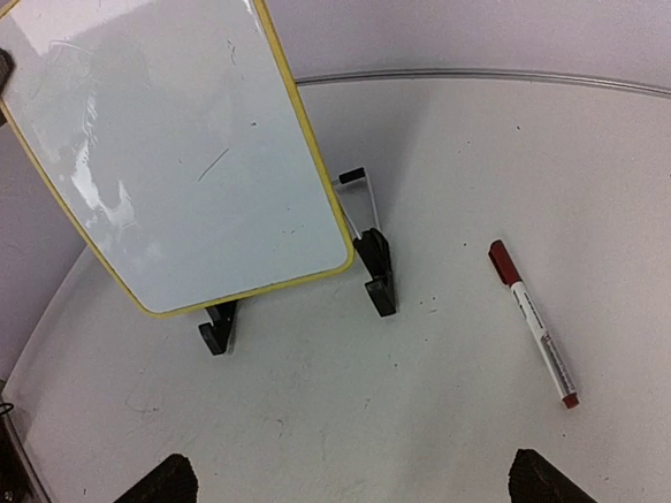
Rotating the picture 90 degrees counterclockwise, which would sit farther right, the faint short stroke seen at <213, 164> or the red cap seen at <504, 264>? the red cap
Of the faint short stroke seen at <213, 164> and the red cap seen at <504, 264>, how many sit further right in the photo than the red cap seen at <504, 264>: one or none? none
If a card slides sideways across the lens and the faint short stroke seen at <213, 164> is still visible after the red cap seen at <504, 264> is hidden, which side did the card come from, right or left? right
